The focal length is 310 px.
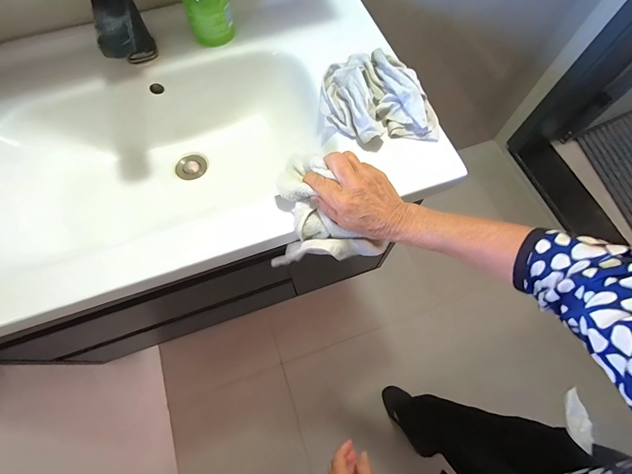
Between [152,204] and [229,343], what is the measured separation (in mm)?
704

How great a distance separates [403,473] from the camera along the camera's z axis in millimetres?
943

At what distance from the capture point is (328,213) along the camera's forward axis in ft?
1.272

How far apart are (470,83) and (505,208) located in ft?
1.790

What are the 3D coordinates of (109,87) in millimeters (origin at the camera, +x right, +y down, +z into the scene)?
(-341, -247, 514)

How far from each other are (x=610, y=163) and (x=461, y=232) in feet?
5.040

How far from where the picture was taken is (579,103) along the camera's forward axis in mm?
1140

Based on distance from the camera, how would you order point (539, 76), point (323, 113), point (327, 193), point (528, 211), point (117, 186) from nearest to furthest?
point (327, 193) < point (323, 113) < point (117, 186) < point (539, 76) < point (528, 211)

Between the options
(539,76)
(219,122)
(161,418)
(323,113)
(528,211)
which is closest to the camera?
(323,113)

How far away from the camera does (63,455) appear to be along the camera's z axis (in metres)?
0.683

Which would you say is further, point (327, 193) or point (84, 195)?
point (84, 195)

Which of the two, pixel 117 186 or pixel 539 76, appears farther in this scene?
pixel 539 76

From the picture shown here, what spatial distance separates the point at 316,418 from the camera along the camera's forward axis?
1026 mm

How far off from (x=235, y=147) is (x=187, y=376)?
840 mm

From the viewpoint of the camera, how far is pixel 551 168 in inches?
49.81

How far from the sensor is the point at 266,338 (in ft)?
3.664

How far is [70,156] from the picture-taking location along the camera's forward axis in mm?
499

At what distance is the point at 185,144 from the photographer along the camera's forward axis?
0.603m

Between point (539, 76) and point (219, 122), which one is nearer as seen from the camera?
point (219, 122)

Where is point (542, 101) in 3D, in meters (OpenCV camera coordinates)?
(0.838, -0.501, 1.153)

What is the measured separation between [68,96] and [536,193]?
4.903 ft

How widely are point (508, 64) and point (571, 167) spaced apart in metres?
0.496

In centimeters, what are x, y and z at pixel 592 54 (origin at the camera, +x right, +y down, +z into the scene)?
(86.3, -57.0, 97.5)
